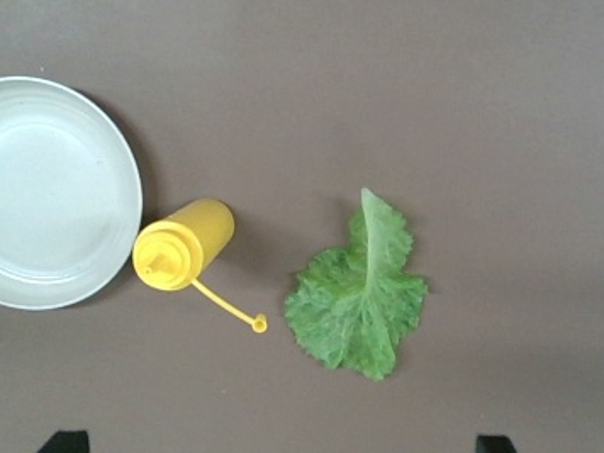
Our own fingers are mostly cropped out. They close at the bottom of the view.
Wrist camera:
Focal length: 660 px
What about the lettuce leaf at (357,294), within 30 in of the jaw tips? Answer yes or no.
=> yes
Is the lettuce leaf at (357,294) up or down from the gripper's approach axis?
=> down
